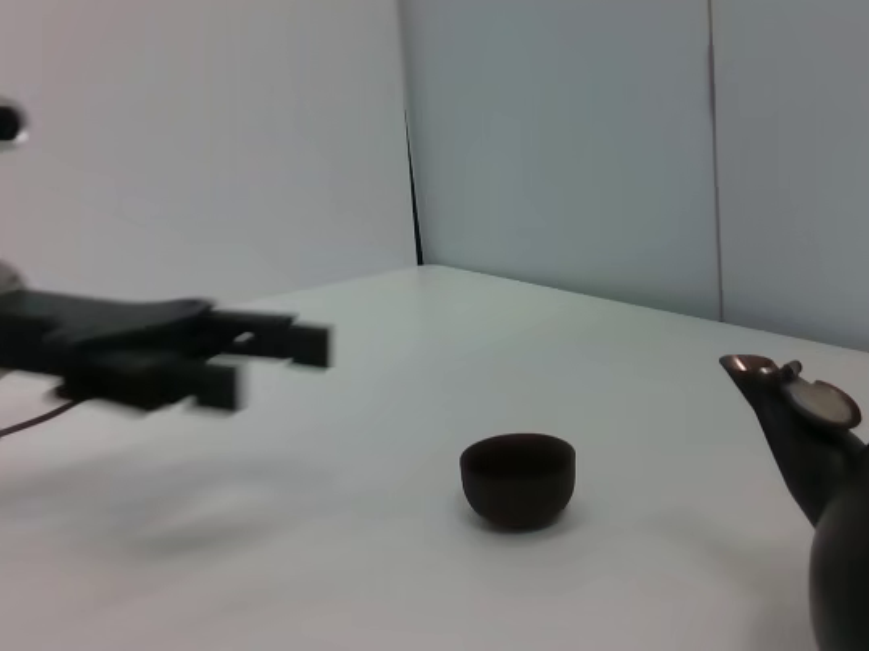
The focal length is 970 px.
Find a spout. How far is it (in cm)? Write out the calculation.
Location: (806, 418)
Opposite edges: (768, 441), (847, 398)
Span in pixels = √((847 − 768)² + (441 − 398)²) = 90 px
Actual span ≈ 2.9 cm
Distance = focal length × actual span ÷ span in pixels = 970 × 2.9 ÷ 90 = 31.3 cm
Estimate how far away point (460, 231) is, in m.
0.978
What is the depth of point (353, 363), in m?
0.692
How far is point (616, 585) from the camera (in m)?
0.375
